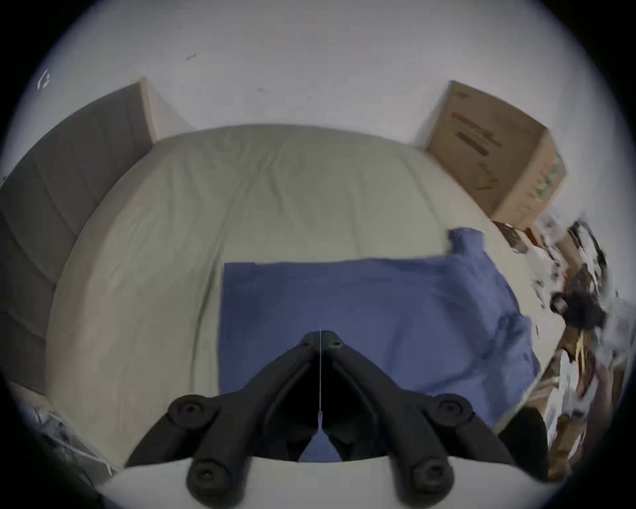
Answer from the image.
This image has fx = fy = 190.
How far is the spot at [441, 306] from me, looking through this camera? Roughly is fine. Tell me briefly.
0.28 m, roughly.
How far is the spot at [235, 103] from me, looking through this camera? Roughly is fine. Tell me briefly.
0.61 m, roughly.
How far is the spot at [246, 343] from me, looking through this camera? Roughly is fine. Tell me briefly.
0.21 m, roughly.
